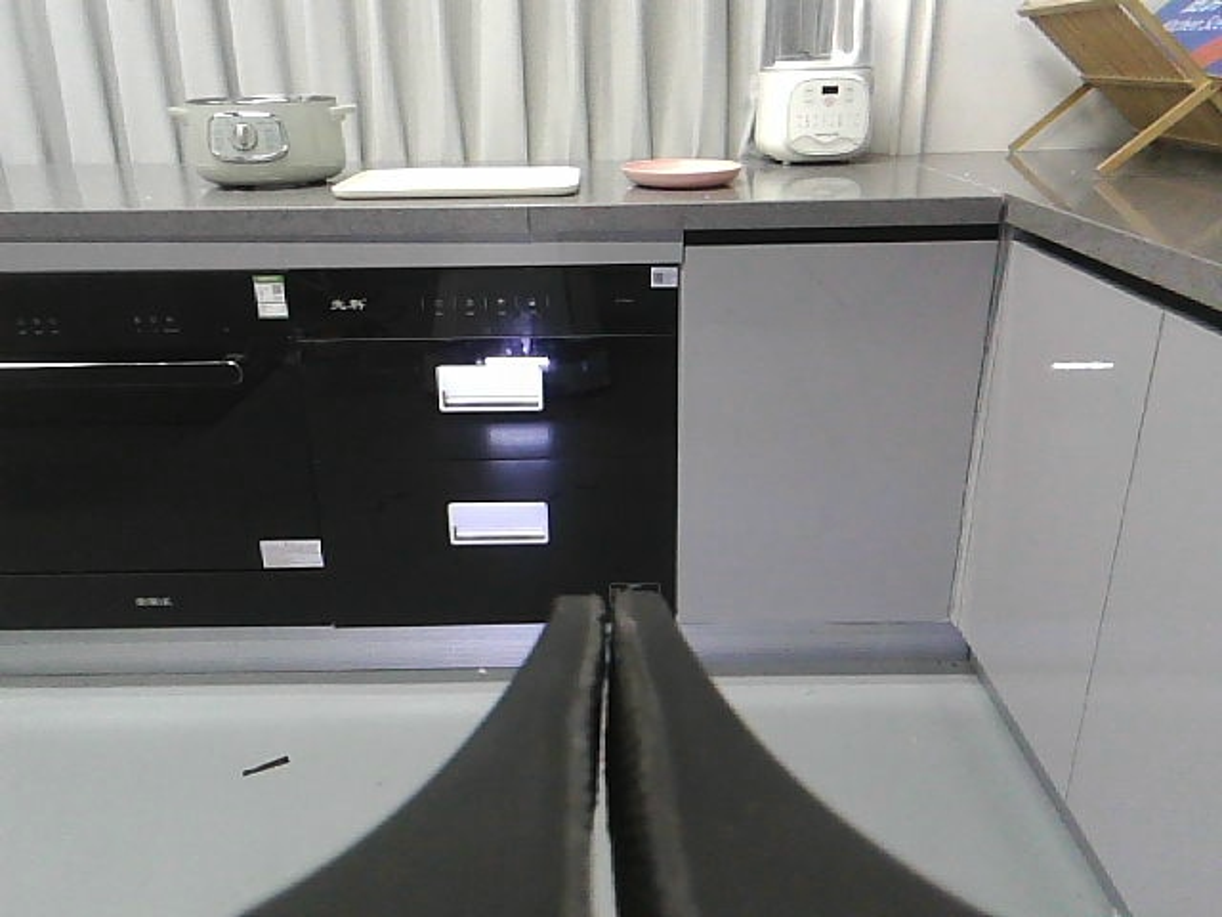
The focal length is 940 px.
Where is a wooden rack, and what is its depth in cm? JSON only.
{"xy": [1121, 52], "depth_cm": 156.0}
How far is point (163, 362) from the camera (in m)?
1.45
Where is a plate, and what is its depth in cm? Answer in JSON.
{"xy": [655, 172], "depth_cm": 146.0}
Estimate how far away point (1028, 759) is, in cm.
138.5
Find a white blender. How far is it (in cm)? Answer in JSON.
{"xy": [816, 77], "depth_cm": 168.7}
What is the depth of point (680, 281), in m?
1.40
